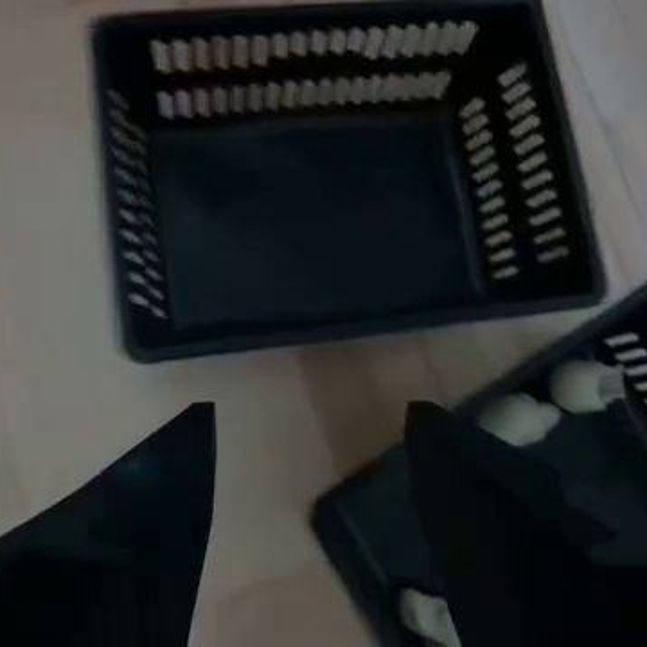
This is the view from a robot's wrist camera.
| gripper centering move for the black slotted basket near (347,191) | 3 cm to the right and 2 cm up |
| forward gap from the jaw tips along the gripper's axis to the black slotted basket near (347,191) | 15 cm |
